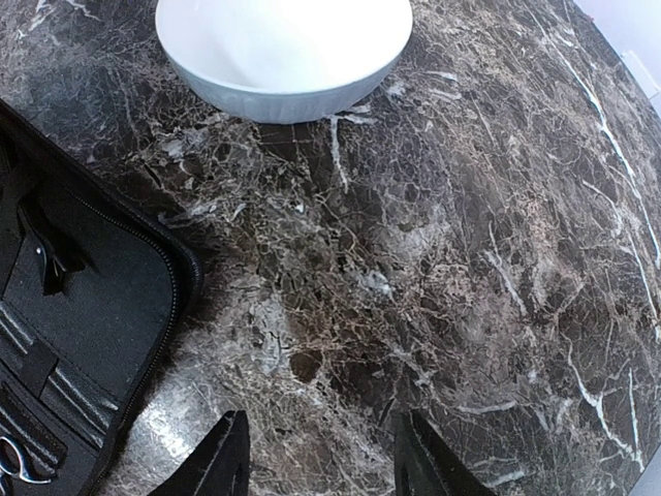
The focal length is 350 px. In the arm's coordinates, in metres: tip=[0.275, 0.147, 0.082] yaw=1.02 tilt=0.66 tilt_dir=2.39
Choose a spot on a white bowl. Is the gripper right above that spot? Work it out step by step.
White bowl: pixel (270, 61)
Going straight down, the gripper lands at: (299, 383)
Offset right in the picture ≈ -0.020 m
Offset up in the picture ≈ 0.174 m
Picture right, in the arm's axes = (cos(yaw), sin(yaw)) = (cos(1.02), sin(1.02)) = (0.523, 0.852)
Picture up, in the arm's axes = (-sin(yaw), cos(yaw)) = (-0.852, 0.523)
Move = offset right × picture right + offset up × picture up = -0.020 × (0.523, 0.852) + 0.174 × (-0.852, 0.523) = (-0.159, 0.074) m
Goal = tip + move = (0.275, 0.147) + (-0.159, 0.074) = (0.116, 0.221) m
Length of the move = √((-0.159)² + 0.074²) = 0.175 m
Lined up (within 0.02 m)? 0.175 ≥ 0.02, so no
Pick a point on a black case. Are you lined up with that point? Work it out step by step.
Black case: pixel (99, 284)
Going straight down, the gripper lands at: (299, 383)
Offset right in the picture ≈ -0.095 m
Offset up in the picture ≈ 0.045 m
Picture right, in the arm's axes = (cos(yaw), sin(yaw)) = (cos(1.02), sin(1.02)) = (0.523, 0.852)
Picture up, in the arm's axes = (-sin(yaw), cos(yaw)) = (-0.852, 0.523)
Move = offset right × picture right + offset up × picture up = -0.095 × (0.523, 0.852) + 0.045 × (-0.852, 0.523) = (-0.088, -0.057) m
Goal = tip + move = (0.275, 0.147) + (-0.088, -0.057) = (0.187, 0.090) m
Length of the move = √((-0.088)² + (-0.057)²) = 0.105 m
Lined up (within 0.02 m)? 0.105 ≥ 0.02, so no
